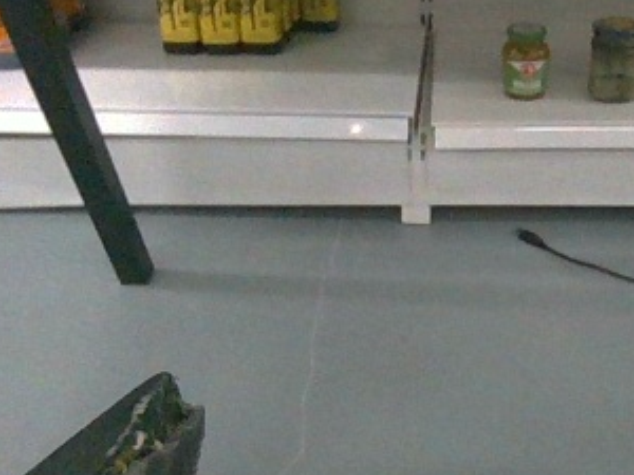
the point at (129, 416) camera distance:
9 cm
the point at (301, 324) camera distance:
105 cm
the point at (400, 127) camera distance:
114 cm
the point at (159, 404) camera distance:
10 cm
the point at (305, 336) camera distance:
103 cm
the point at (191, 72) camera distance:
131 cm
